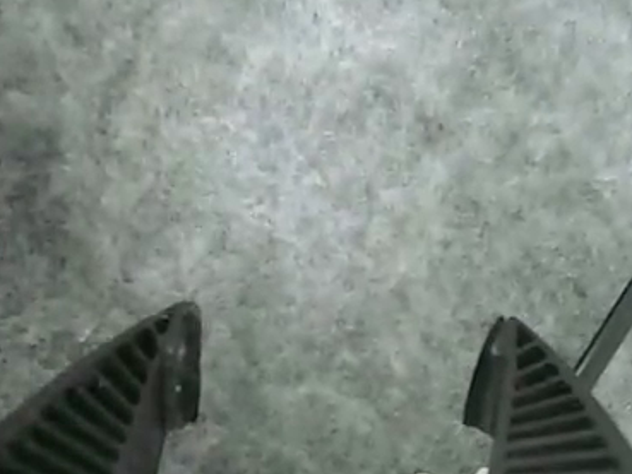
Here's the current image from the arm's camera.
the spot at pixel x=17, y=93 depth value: 13.1 centimetres
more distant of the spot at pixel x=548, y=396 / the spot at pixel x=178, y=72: the spot at pixel x=178, y=72
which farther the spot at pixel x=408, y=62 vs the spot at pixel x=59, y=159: the spot at pixel x=408, y=62
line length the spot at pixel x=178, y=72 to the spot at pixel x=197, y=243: 3.2 centimetres
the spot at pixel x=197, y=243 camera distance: 13.9 centimetres
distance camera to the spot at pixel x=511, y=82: 15.9 centimetres
